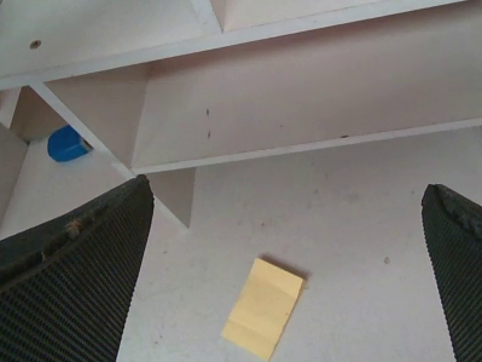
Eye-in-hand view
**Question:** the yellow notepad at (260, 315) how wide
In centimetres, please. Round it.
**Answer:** 5 cm

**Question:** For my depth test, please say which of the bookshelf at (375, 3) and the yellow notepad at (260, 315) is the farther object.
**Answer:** The yellow notepad

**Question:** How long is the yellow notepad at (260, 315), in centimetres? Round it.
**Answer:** 7 cm

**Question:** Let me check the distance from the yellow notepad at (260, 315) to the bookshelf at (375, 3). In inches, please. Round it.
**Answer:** 12 in

